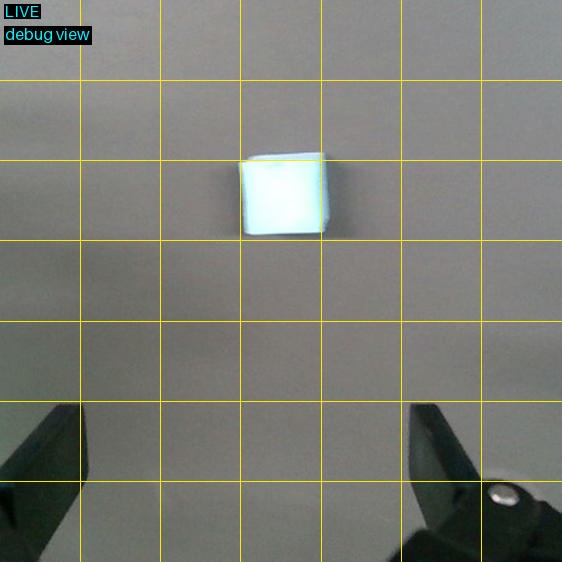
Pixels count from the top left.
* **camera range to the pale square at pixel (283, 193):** 47 cm
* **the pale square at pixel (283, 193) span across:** 7 cm
